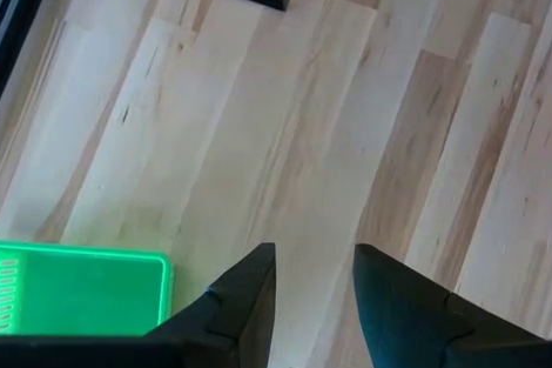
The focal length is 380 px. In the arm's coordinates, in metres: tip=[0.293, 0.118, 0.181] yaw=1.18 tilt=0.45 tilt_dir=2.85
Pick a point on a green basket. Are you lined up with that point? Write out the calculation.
Green basket: pixel (56, 289)
Going straight down, the gripper lands at: (312, 245)
Gap right in the picture ≈ -0.207 m
Gap up in the picture ≈ -0.036 m
Picture right, in the arm's axes = (cos(yaw), sin(yaw)) = (cos(1.18), sin(1.18)) = (0.381, 0.925)
Picture up, in the arm's axes = (-sin(yaw), cos(yaw)) = (-0.925, 0.381)
Move = gap right · picture right + gap up · picture up = -0.207 · (0.381, 0.925) + (-0.036) · (-0.925, 0.381) = (-0.046, -0.205) m
New position = tip + move = (0.293, 0.118) + (-0.046, -0.205) = (0.247, -0.087) m
Length of the move = √((-0.046)² + (-0.205)²) = 0.210 m
Lined up (within 0.02 m)? 0.210 ≥ 0.02, so no
